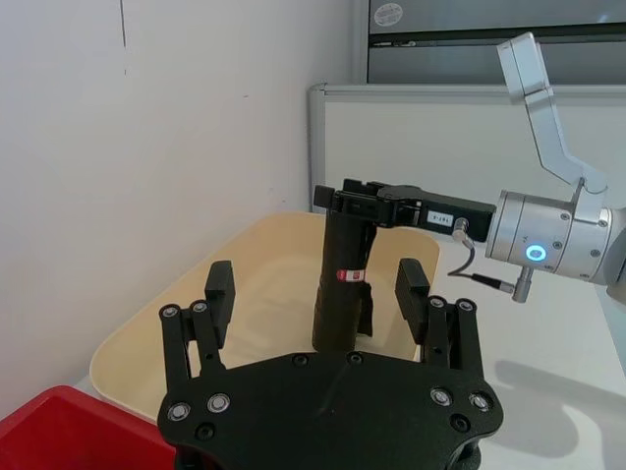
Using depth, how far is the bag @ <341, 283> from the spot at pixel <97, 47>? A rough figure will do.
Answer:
32 centimetres
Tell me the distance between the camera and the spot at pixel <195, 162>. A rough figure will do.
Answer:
52 centimetres
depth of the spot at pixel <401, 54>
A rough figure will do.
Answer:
91 centimetres
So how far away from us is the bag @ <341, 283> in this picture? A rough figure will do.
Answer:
35 centimetres
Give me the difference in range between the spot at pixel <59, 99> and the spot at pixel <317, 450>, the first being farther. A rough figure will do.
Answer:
26 centimetres
